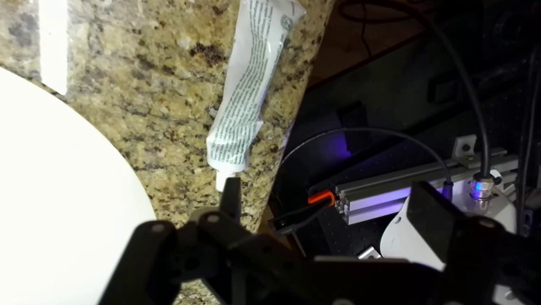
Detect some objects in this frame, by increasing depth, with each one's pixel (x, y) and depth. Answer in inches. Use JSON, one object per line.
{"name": "white toothpaste tube", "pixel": [263, 27], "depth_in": 7.8}
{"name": "white round plate", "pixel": [71, 205], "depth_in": 10.4}

